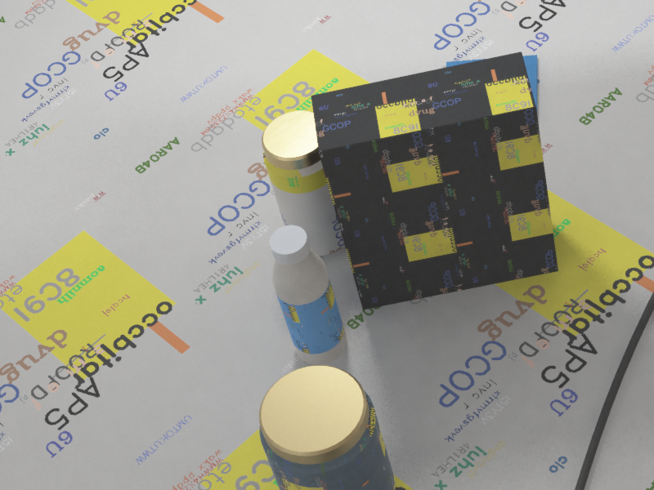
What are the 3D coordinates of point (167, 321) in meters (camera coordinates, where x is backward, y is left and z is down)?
(-1.462, 0.139, 0.067)

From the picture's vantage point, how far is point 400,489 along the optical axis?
130.6cm

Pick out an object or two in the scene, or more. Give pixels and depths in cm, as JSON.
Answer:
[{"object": "box", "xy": [437, 180], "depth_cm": 131.7}]

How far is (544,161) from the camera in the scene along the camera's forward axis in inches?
59.04

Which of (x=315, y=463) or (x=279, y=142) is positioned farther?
(x=279, y=142)

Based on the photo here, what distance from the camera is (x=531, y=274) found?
4.642 feet

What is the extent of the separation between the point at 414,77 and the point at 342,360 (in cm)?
24.9

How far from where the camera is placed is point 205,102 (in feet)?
5.359

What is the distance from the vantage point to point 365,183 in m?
1.312

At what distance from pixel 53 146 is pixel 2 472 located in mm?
375

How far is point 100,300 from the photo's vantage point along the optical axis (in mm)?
1493

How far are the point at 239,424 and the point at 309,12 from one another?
1.631ft

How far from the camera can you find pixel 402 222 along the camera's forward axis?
1.350m

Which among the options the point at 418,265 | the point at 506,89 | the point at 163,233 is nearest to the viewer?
the point at 506,89

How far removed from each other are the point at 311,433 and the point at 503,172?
0.267m

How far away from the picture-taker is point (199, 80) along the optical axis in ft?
5.432

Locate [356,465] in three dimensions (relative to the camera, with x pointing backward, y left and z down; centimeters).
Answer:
(-122.0, -2.1, 16.0)

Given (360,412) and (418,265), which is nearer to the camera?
(360,412)
